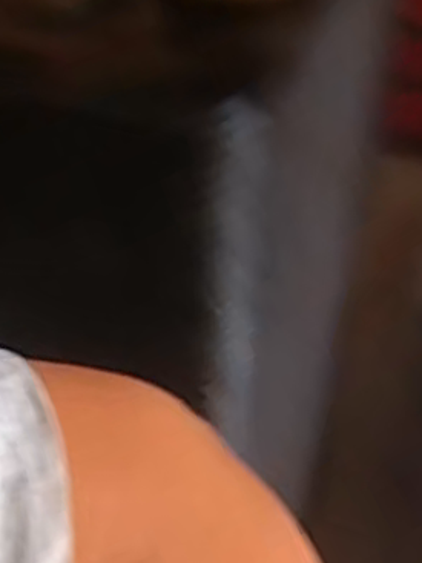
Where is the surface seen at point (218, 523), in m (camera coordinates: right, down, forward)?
(0.002, 0.054, 0.202)

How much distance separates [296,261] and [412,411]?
0.400 meters

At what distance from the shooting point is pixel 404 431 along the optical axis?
0.921m

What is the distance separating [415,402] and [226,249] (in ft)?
2.057

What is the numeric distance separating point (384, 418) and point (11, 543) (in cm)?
78.7

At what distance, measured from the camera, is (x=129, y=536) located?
0.623 feet

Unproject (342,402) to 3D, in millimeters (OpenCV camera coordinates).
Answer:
(138, 125, 925)

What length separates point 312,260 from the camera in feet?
1.933

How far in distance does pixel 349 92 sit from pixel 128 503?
42.8 centimetres

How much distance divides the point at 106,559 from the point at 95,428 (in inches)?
1.25

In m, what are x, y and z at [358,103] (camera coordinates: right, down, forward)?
(0.101, -0.121, 0.584)

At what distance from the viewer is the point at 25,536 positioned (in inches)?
7.03

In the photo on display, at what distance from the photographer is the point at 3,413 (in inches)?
7.61

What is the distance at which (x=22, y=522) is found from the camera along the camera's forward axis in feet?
0.589

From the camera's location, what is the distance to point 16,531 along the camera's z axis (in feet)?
0.589

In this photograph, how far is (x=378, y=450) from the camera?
91.2 centimetres

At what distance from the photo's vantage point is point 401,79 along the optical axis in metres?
2.240
